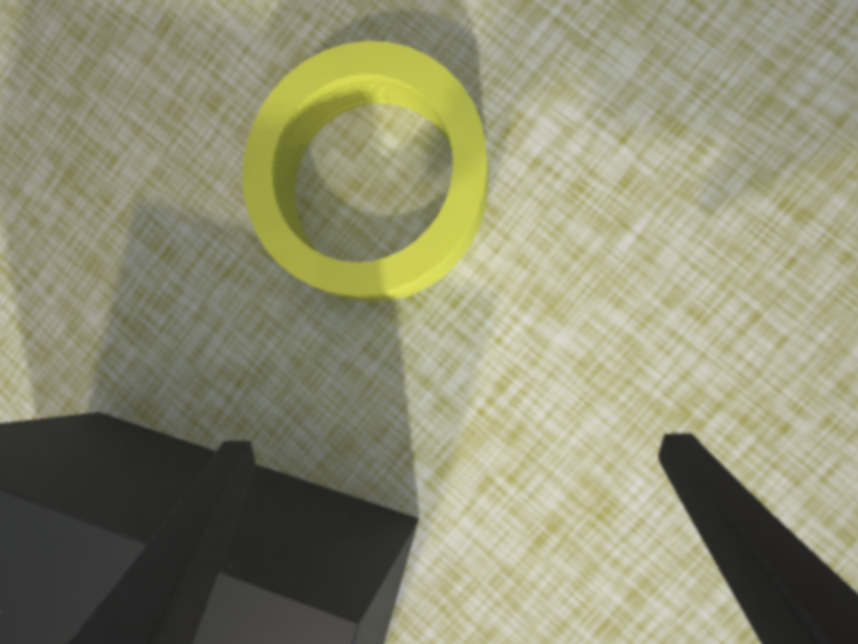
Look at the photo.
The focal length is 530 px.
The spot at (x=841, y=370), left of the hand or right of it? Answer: right
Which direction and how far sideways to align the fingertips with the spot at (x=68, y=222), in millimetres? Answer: left: 184 millimetres
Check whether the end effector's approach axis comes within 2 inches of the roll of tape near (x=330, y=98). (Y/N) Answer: N
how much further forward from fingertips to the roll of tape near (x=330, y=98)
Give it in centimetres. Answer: 14.6 centimetres
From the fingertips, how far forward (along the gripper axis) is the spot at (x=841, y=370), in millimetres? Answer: 68 millimetres
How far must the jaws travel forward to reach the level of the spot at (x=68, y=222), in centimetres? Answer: 15.8 centimetres
